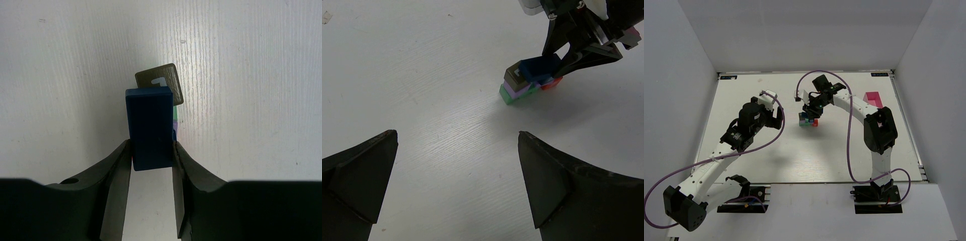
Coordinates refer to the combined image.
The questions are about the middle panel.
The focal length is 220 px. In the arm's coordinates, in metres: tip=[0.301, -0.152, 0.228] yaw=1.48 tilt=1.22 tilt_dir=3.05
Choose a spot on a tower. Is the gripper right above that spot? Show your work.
Tower: at (526, 84)
Where the gripper would land: (464, 165)
Gap right in the picture ≈ 0.095 m
Gap up in the picture ≈ 0.109 m
Picture right, in the arm's axes = (cos(yaw), sin(yaw)) = (cos(1.48), sin(1.48)) = (0.091, 0.996)
Picture up, in the arm's axes = (-sin(yaw), cos(yaw)) = (-0.996, 0.091)
Move = gap right × picture right + gap up × picture up = 0.095 × (0.091, 0.996) + 0.109 × (-0.996, 0.091) = (-0.100, 0.105) m
Goal = tip + move = (0.301, -0.152) + (-0.100, 0.105) = (0.201, -0.047) m
Length of the move = √((-0.100)² + 0.105²) = 0.145 m
Lined up (within 0.02 m)? 0.145 ≥ 0.02, so no
